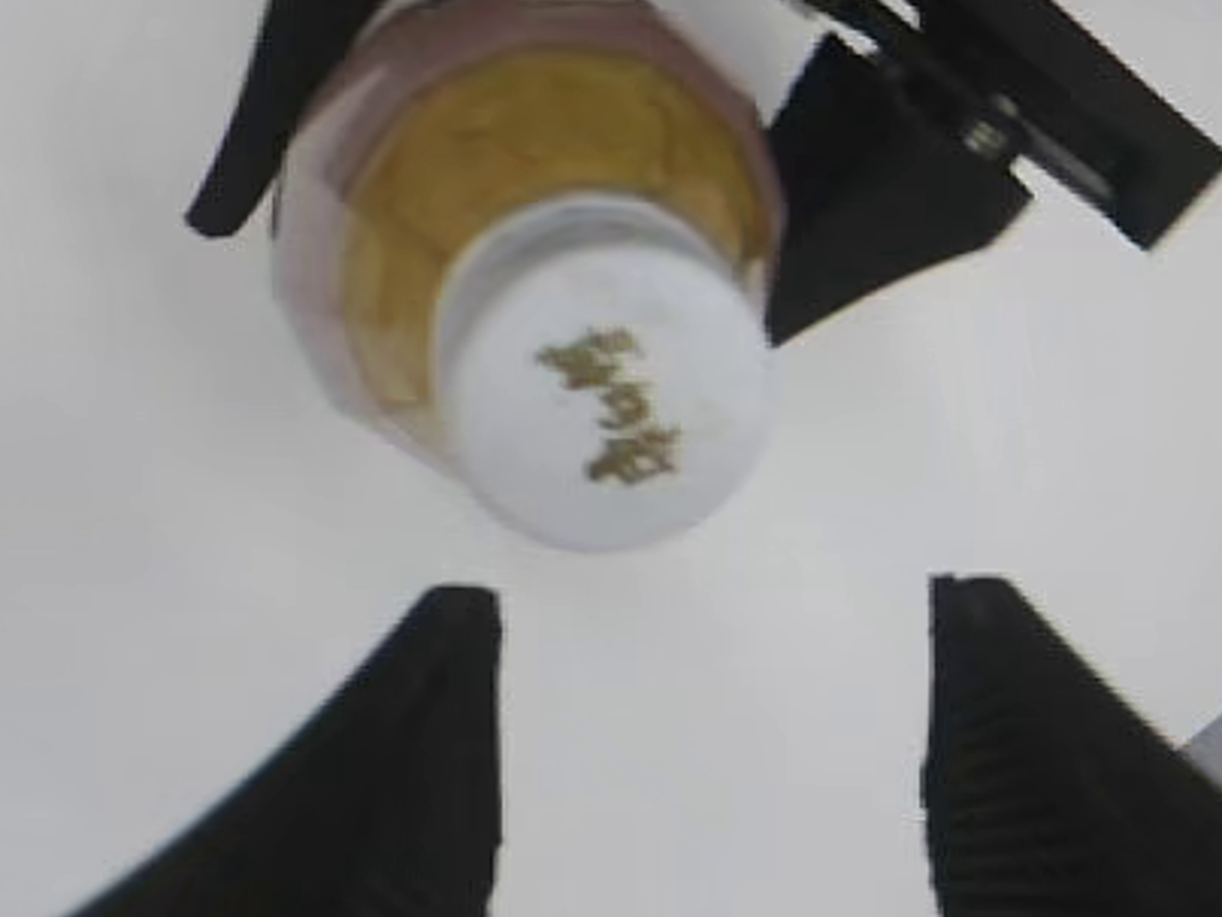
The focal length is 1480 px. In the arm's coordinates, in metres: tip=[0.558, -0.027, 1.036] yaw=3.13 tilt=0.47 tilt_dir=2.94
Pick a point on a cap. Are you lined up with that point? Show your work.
Cap: pixel (603, 400)
Spot straight below the gripper: (558, 490)
Error right in the image ≈ 0.005 m
Error up in the image ≈ 0.009 m
Image right, in the arm's axes = (cos(yaw), sin(yaw)) = (cos(3.13), sin(3.13)) = (-1.000, 0.012)
Image up, in the arm's axes = (-sin(yaw), cos(yaw)) = (-0.012, -1.000)
Move = error right * image right + error up * image up = 0.005 * (-1.000, 0.012) + 0.009 * (-0.012, -1.000) = (-0.005, -0.009) m
Target = tip + move = (0.558, -0.027) + (-0.005, -0.009) = (0.553, -0.036) m
Length of the move = sqrt((-0.005)^2 + (-0.009)^2) = 0.010 m
Lined up (within 0.02 m)? 0.010 < 0.02, so yes
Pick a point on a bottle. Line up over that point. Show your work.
Bottle: pixel (418, 177)
Spot straight below the gripper: (558, 490)
Error right in the image ≈ 0.004 m
Error up in the image ≈ 0.015 m
Image right, in the arm's axes = (cos(yaw), sin(yaw)) = (cos(3.13), sin(3.13)) = (-1.000, 0.012)
Image up, in the arm's axes = (-sin(yaw), cos(yaw)) = (-0.012, -1.000)
Move = error right * image right + error up * image up = 0.004 * (-1.000, 0.012) + 0.015 * (-0.012, -1.000) = (-0.004, -0.015) m
Target = tip + move = (0.558, -0.027) + (-0.004, -0.015) = (0.554, -0.042) m
Length of the move = sqrt((-0.004)^2 + (-0.015)^2) = 0.016 m
Already lined up (within 0.02 m)? 0.016 < 0.02, so yes
